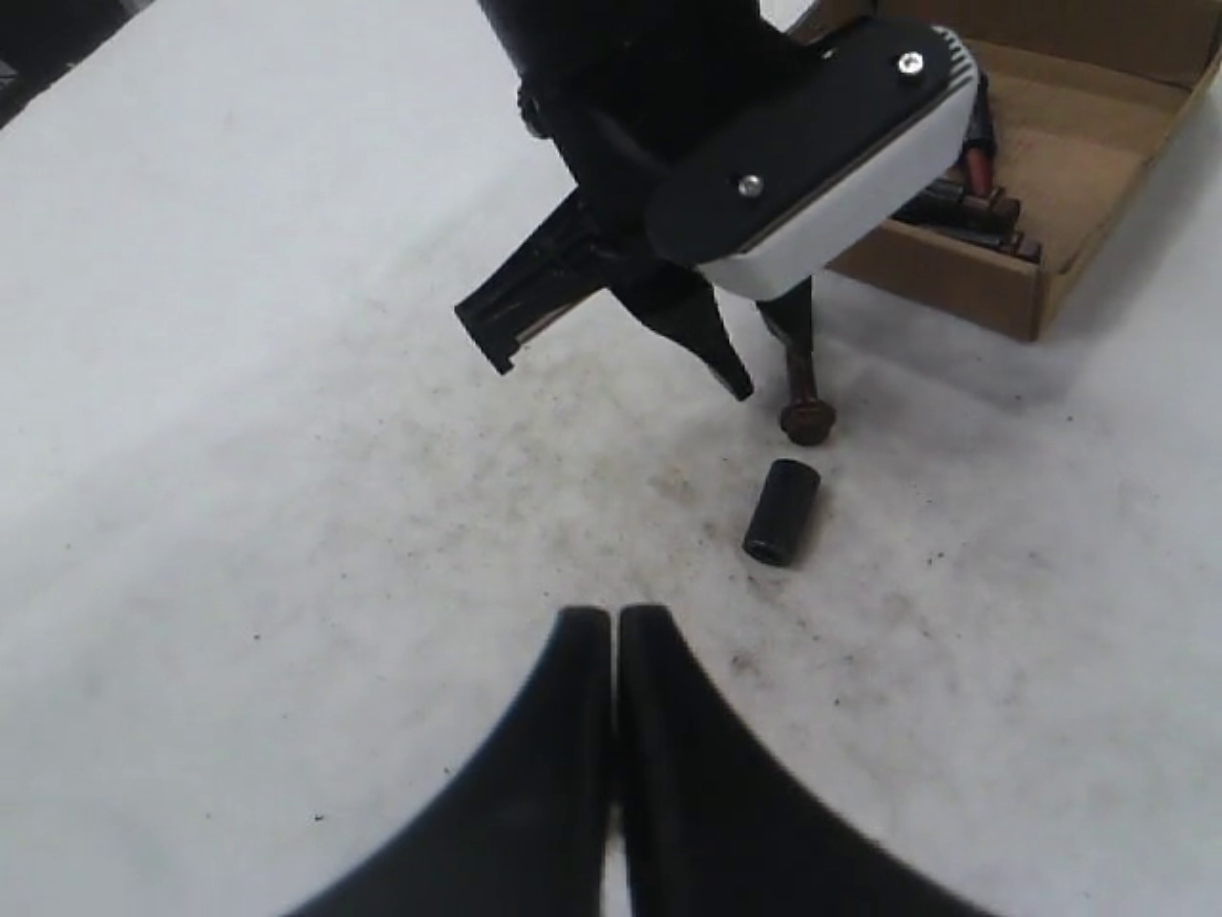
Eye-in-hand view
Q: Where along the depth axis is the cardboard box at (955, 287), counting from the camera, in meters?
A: 0.345 m.
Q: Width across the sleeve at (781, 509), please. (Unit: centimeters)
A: 1.9 cm.
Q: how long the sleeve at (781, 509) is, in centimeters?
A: 3.7 cm.
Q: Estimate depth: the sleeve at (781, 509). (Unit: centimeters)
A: 32.0 cm.
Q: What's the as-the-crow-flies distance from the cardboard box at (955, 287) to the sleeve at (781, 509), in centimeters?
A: 10.7 cm.
